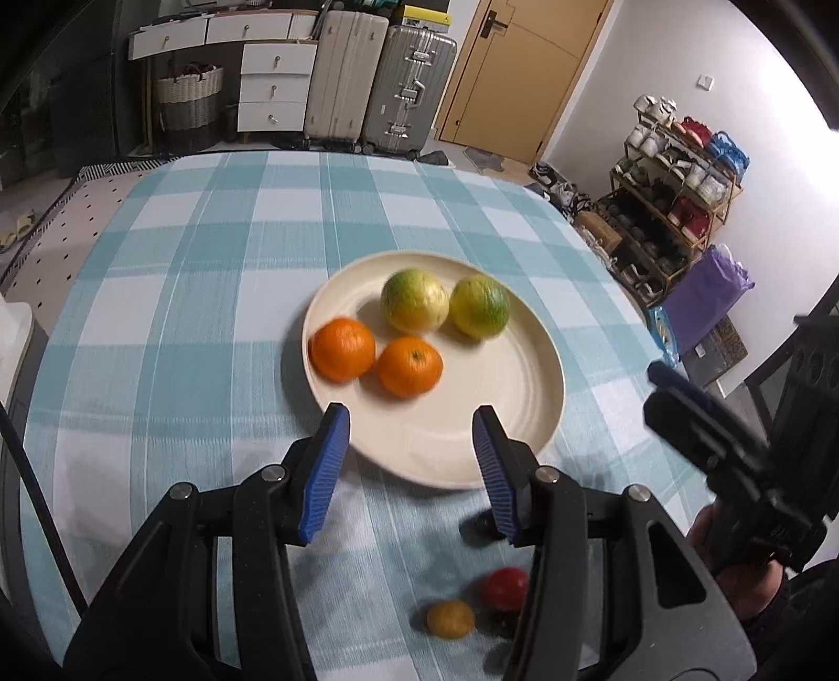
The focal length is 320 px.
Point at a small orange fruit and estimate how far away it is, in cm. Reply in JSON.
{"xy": [342, 348], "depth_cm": 18.9}
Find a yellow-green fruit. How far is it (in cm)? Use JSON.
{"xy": [415, 301], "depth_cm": 21.6}
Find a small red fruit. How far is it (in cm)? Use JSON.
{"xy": [505, 587], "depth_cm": 12.7}
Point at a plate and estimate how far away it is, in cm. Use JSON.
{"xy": [420, 438], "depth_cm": 19.9}
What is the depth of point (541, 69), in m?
1.57
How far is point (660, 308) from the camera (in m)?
0.83
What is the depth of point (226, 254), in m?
0.25
